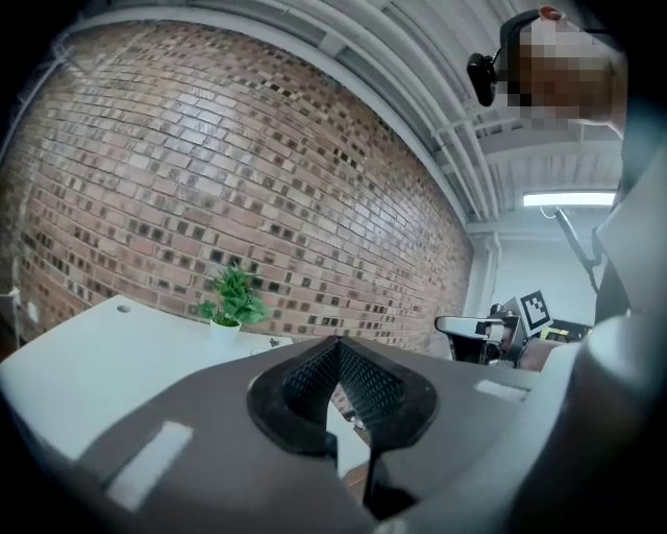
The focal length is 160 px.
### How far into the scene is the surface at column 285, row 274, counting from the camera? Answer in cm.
69.2

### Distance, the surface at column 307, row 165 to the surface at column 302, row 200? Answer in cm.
18.9

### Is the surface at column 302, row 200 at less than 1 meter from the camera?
yep

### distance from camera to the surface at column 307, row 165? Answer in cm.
69.5

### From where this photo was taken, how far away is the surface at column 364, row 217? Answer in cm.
90.4

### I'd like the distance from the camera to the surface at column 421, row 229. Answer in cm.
126.2

